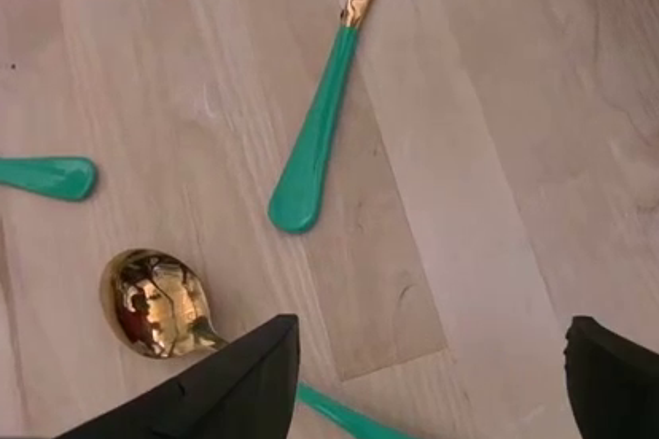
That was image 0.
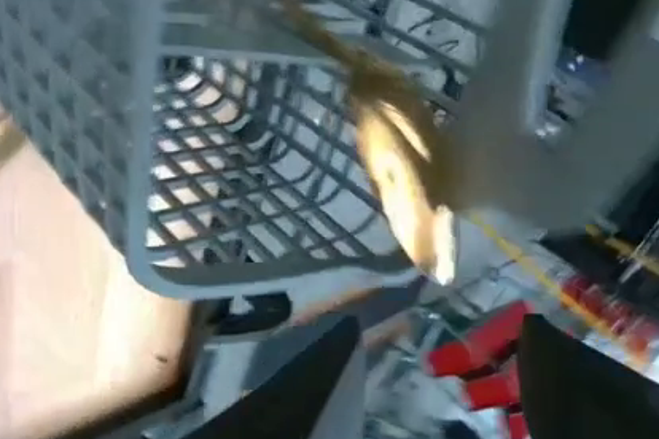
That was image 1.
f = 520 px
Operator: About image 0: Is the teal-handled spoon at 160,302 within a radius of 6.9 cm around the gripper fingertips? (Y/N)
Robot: N
